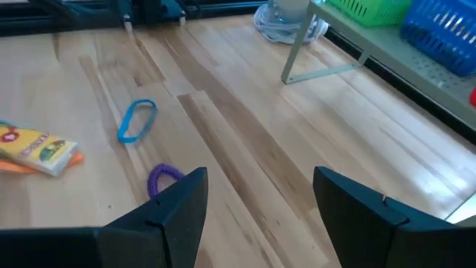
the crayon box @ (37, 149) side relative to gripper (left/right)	Left
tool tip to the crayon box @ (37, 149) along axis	12.6 centimeters
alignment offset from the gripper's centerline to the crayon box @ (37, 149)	22.2 centimeters to the left, 4.5 centimeters down
